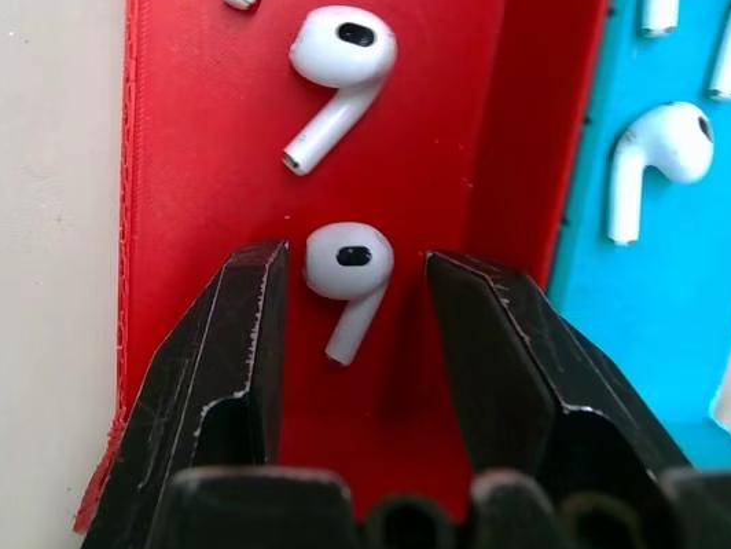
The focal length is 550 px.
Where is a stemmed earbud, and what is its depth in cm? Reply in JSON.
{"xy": [348, 264], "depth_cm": 9.6}
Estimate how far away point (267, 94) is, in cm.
9.8
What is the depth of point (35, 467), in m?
0.11
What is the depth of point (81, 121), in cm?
9.8
